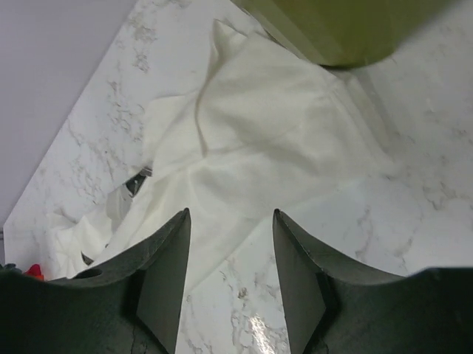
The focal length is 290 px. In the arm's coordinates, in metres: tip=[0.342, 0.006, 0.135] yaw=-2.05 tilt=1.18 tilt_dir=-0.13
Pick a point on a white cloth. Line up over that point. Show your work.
White cloth: at (273, 134)
Spot straight below the gripper: (323, 221)
Offset right in the image: about -0.036 m
Offset up in the image: about 0.080 m
Image right, in the arm's axes = (cos(yaw), sin(yaw)) = (cos(-2.05), sin(-2.05)) = (-0.461, -0.887)
Image up, in the arm's axes = (-sin(yaw), cos(yaw)) = (0.887, -0.461)
Move = offset right * image right + offset up * image up = -0.036 * (-0.461, -0.887) + 0.080 * (0.887, -0.461) = (0.088, -0.005) m
New position = tip + move = (0.342, 0.006) + (0.088, -0.005) = (0.430, 0.001) m
Length of the move = sqrt(0.088^2 + (-0.005)^2) = 0.088 m
Lined up to begin with (within 0.02 m)? 0.088 >= 0.02, so no
